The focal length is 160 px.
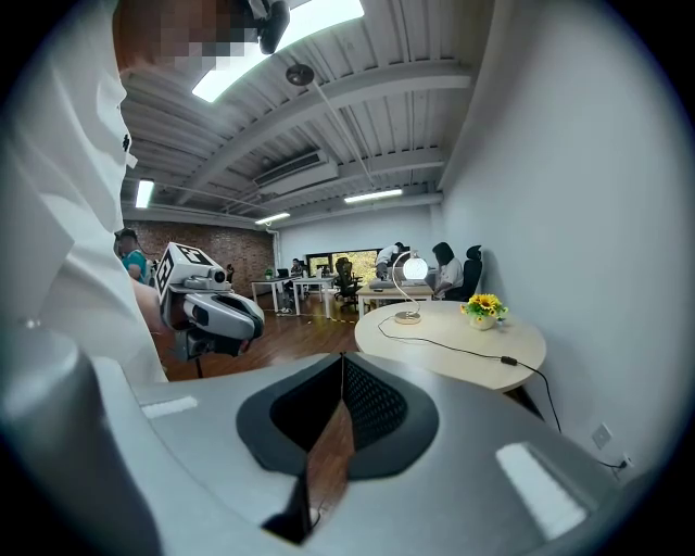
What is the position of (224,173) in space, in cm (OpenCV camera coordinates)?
(-229.9, -186.5, 232.0)

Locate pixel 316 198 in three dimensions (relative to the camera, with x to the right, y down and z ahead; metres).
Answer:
(-0.824, -1.952, 3.965)

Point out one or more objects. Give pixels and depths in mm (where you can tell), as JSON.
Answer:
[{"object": "switch", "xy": [506, 361]}, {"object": "bench", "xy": [467, 346], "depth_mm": 534}, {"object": "lit lamp", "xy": [409, 315], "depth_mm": 896}]

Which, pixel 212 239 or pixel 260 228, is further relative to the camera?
pixel 260 228

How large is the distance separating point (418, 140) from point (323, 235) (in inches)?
131.25

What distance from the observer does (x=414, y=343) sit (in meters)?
0.625

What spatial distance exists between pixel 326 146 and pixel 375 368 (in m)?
2.966

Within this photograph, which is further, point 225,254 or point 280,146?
point 225,254

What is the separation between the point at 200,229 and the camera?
3.370 m

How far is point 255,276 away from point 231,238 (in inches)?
53.41

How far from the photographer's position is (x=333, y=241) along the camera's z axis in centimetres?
458.0

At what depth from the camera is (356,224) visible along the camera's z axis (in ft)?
14.237

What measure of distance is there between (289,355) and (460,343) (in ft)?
6.235

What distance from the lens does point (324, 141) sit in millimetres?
2082

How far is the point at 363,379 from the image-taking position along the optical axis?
0.081 m

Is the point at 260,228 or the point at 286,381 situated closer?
the point at 286,381

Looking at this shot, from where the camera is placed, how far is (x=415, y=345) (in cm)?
60.7

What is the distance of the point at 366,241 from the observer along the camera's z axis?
430.1cm
